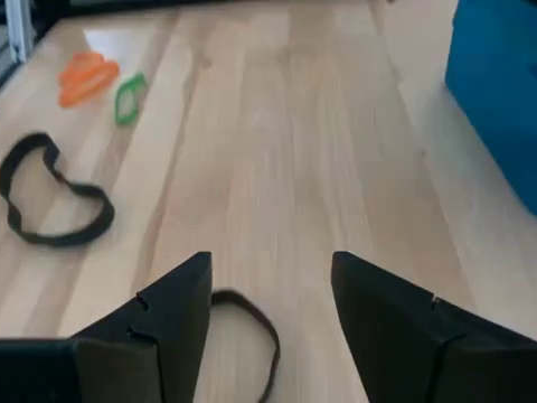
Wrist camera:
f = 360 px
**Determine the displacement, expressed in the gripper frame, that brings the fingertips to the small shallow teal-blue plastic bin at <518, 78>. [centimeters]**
right: 15.8 cm / up: 5.0 cm / forward: 13.2 cm

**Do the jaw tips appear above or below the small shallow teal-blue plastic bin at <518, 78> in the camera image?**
below

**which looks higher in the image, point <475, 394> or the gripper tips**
the gripper tips

